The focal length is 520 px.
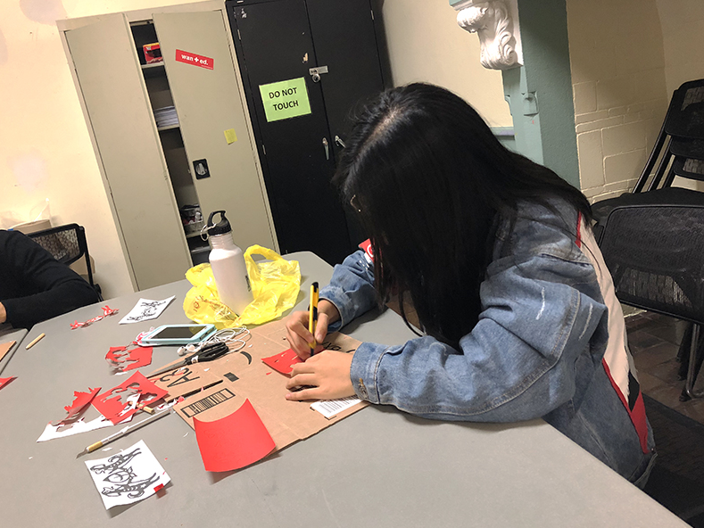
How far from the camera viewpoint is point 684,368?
70.9 inches

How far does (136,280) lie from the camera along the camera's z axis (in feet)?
10.9

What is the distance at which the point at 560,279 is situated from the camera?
2.18 feet

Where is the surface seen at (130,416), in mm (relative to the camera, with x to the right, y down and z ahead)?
(-365, 251, 850)

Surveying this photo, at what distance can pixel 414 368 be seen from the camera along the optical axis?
0.70m

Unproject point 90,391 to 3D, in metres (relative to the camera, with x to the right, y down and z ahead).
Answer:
(-0.49, 0.24, 0.97)

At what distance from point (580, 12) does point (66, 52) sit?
2.69 meters

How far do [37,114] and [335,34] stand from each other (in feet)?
6.31

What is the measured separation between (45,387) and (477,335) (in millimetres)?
874

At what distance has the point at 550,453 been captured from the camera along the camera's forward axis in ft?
1.96

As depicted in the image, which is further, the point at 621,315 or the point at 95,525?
the point at 621,315

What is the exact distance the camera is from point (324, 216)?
3.40 meters

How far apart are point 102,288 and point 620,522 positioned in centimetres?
359

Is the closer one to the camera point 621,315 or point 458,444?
point 458,444

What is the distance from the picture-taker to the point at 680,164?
1852 millimetres

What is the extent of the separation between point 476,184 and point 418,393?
0.95ft

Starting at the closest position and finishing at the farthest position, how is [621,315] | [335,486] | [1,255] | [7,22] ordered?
1. [335,486]
2. [621,315]
3. [1,255]
4. [7,22]

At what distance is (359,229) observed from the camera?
2.77 feet

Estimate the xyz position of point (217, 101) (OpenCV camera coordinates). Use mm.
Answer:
(-813, -983, 3116)

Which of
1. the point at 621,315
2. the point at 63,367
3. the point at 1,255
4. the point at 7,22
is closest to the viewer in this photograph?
the point at 621,315

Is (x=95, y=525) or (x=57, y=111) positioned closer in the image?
(x=95, y=525)

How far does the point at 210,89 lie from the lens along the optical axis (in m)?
3.09

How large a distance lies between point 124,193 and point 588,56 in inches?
103
